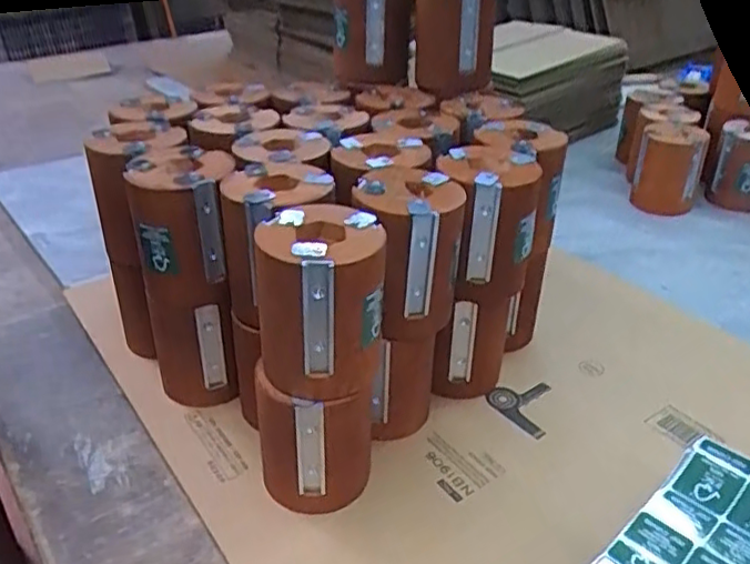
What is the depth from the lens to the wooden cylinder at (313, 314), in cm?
42.9
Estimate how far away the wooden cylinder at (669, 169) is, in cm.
88.8
